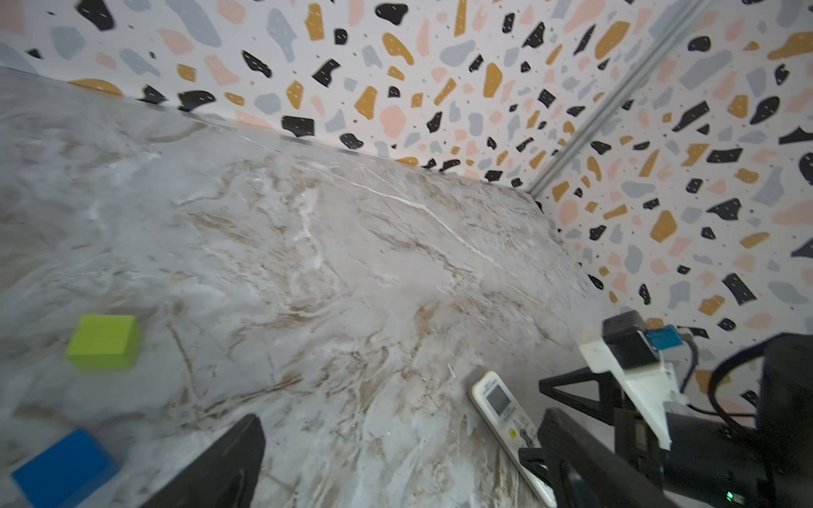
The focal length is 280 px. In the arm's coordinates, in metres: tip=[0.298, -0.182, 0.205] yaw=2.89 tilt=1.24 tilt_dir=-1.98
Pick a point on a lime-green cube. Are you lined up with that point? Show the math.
Lime-green cube: at (103, 340)
Going straight down, the gripper lands at: (294, 500)
Error right in the picture ≈ -0.160 m
Error up in the picture ≈ 0.079 m
Picture right, in the arm's axes = (cos(yaw), sin(yaw)) = (cos(2.89), sin(2.89)) = (-0.969, 0.249)
Picture up, in the arm's axes = (-sin(yaw), cos(yaw)) = (-0.249, -0.969)
Move = error right × picture right + error up × picture up = -0.160 × (-0.969, 0.249) + 0.079 × (-0.249, -0.969) = (0.135, -0.116) m
New position = tip + move = (0.298, -0.182) + (0.135, -0.116) = (0.433, -0.298) m
Length of the move = √(0.135² + (-0.116)²) = 0.178 m
Lined up (within 0.02 m)? 0.178 ≥ 0.02, so no
